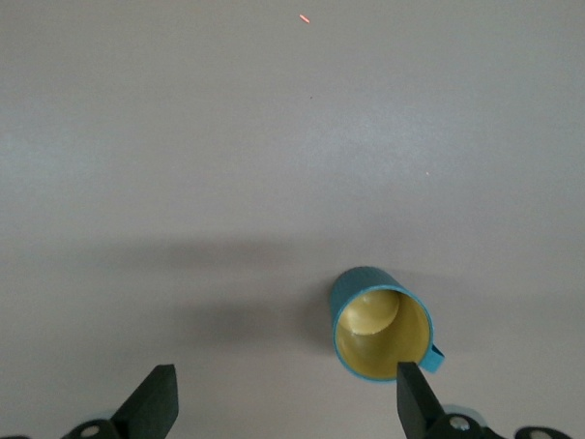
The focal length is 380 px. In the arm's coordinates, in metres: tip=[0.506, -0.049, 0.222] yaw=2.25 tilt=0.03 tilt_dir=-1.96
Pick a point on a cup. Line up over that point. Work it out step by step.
Cup: pixel (381, 323)
Going straight down, the gripper lands at: (302, 271)
Offset right in the picture ≈ 0.081 m
Offset up in the picture ≈ -0.054 m
Picture right, in the arm's axes = (cos(yaw), sin(yaw)) = (cos(2.25), sin(2.25)) = (-0.628, 0.778)
Picture up, in the arm's axes = (-sin(yaw), cos(yaw)) = (-0.778, -0.628)
Move = offset right · picture right + offset up · picture up = 0.081 · (-0.628, 0.778) + (-0.054) · (-0.778, -0.628) = (-0.009, 0.097) m
Goal = tip + move = (0.506, -0.049) + (-0.009, 0.097) = (0.497, 0.048) m
Distance to move = √((-0.009)² + 0.097²) = 0.097 m
Already lined up (within 0.02 m)? 0.097 ≥ 0.02, so no
